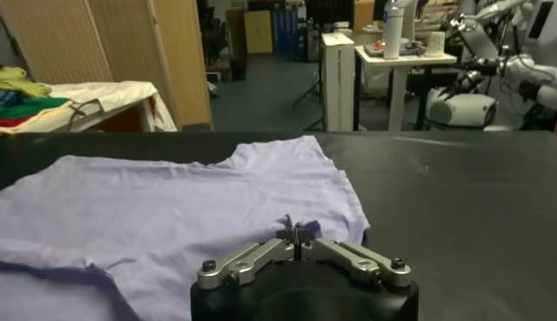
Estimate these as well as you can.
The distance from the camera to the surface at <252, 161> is 49 cm.
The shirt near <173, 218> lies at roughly 36 cm from the camera.
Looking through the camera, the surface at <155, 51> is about 204 cm away.
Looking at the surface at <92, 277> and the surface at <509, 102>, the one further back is the surface at <509, 102>.
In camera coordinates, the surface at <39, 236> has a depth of 35 cm.
